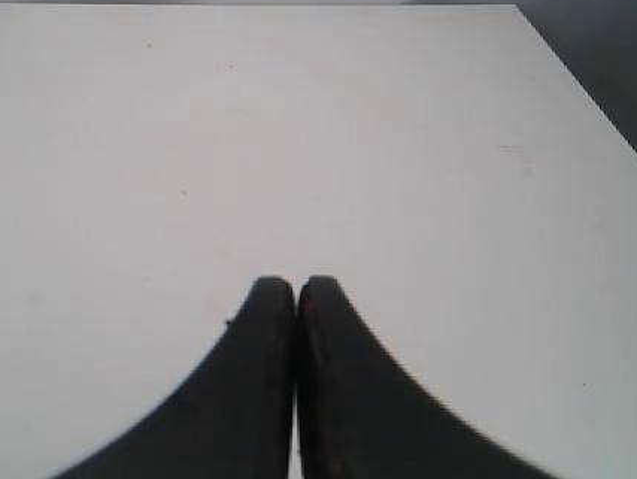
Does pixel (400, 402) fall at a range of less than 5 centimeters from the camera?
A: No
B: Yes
A: No
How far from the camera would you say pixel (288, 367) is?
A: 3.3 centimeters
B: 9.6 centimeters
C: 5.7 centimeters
B: 9.6 centimeters
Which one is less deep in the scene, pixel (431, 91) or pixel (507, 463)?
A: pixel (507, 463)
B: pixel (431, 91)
A: pixel (507, 463)
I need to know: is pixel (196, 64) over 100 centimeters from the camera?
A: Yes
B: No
B: No
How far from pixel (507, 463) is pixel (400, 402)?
1.5 centimeters
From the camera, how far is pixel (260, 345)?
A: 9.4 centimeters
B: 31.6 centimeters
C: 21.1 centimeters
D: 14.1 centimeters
A: 9.4 centimeters
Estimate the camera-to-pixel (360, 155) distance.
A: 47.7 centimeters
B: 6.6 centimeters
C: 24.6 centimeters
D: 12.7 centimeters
A: 47.7 centimeters
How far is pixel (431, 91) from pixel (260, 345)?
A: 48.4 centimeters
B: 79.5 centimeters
A: 48.4 centimeters
